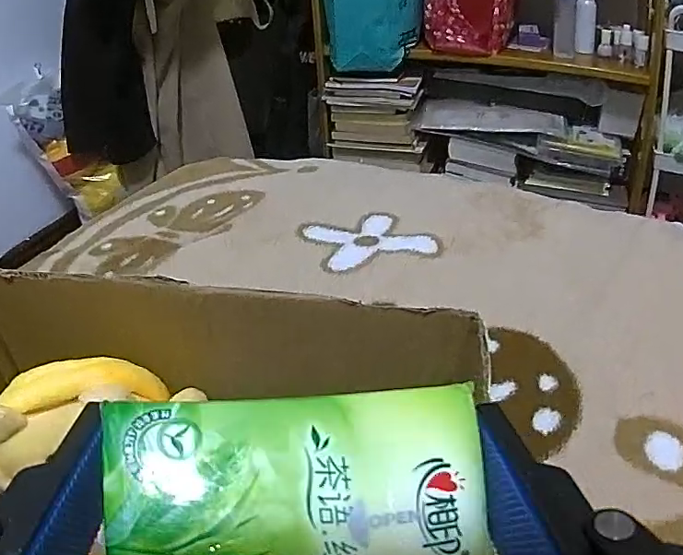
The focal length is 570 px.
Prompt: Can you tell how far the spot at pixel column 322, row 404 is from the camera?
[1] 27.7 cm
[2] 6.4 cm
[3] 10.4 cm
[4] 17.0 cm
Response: [3]

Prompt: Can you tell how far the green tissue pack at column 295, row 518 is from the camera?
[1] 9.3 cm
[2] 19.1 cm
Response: [1]

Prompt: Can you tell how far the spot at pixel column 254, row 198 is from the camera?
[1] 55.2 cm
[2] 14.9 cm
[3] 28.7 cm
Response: [1]

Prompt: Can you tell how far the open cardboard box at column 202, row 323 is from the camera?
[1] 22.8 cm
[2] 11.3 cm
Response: [1]

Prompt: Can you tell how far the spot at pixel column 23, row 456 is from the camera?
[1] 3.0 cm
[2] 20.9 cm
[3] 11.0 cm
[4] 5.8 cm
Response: [2]

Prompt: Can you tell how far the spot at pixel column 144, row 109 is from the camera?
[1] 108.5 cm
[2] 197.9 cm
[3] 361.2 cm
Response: [1]

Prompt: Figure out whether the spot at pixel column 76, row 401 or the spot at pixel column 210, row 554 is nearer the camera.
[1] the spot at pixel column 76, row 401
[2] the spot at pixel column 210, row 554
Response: [2]

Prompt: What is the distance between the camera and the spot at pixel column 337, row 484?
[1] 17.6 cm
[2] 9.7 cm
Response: [2]

